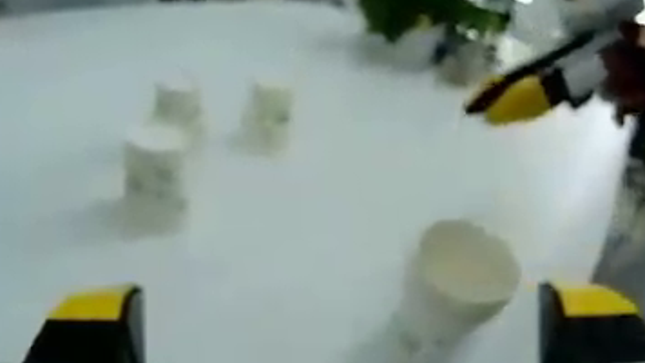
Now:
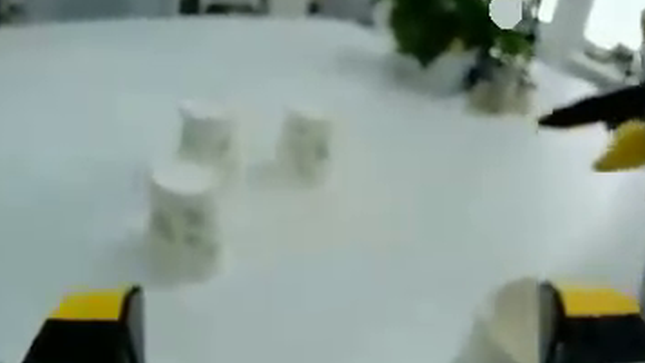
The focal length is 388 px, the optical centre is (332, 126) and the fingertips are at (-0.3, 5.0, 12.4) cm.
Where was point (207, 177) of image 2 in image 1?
[177, 138]
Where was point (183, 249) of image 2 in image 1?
[154, 203]
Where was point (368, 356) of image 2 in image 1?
[321, 298]
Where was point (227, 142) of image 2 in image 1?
[197, 110]
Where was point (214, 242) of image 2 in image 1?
[183, 197]
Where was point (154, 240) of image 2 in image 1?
[129, 200]
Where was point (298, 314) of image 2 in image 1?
[258, 261]
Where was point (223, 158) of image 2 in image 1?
[193, 123]
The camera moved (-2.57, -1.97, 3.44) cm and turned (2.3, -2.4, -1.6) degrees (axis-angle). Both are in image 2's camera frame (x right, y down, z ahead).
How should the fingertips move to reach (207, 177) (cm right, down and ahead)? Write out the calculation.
Same point in image 1: (177, 138)
Lens distortion: too large to triangulate
Depth by eye ≈ 26.7 cm
Right of the camera ≈ -9.0 cm
Down from the camera ≈ 3.7 cm
From the fingertips = (right, down, depth) - fingertips = (-9.0, 3.7, 26.7) - (-0.3, 5.0, 12.4) = (-8.7, -1.3, 14.3) cm
Would the fingertips close on that exact spot? no
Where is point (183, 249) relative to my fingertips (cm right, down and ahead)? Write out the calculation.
Same point in image 1: (154, 203)
Lens distortion: too large to triangulate
Depth by eye ≈ 25.5 cm
Right of the camera ≈ -10.7 cm
Down from the camera ≈ 8.9 cm
From the fingertips = (right, down, depth) - fingertips = (-10.7, 8.9, 25.5) - (-0.3, 5.0, 12.4) = (-10.4, 3.9, 13.1) cm
Would the fingertips close on that exact spot? no
